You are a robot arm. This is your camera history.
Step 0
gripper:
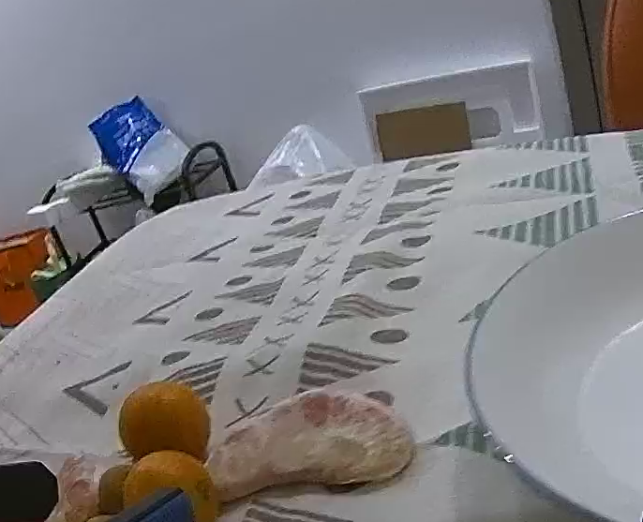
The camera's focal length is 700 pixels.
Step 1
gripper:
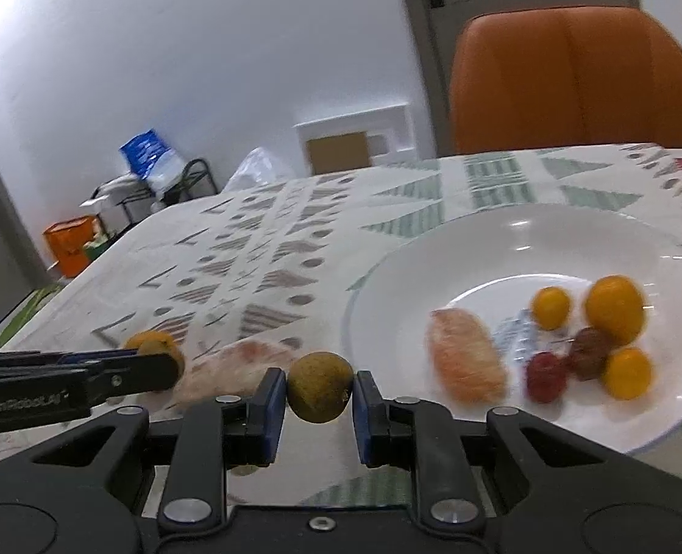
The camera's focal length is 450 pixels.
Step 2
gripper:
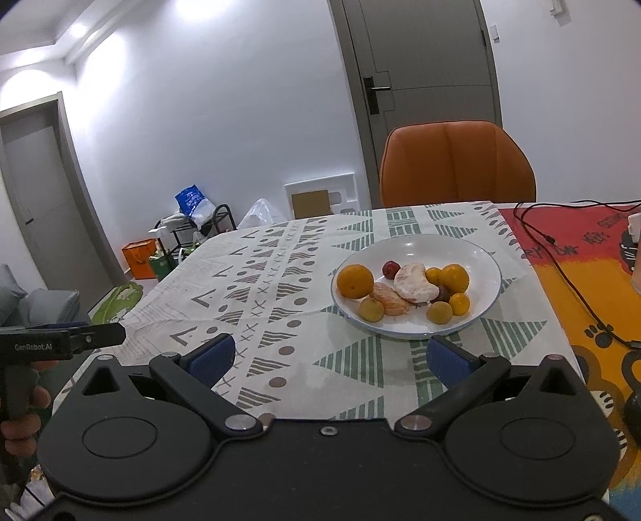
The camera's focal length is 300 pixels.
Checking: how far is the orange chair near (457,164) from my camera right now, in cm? 79.5 cm
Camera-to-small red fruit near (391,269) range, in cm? 39.2 cm
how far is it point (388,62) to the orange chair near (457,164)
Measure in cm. 105.6 cm
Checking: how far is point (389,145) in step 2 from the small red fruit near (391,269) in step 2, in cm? 52.6 cm
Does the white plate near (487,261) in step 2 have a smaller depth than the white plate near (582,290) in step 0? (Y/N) N
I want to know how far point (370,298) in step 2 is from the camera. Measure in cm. 33.5 cm
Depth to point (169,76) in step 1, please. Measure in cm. 175.2 cm
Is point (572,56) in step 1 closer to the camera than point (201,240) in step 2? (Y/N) Y
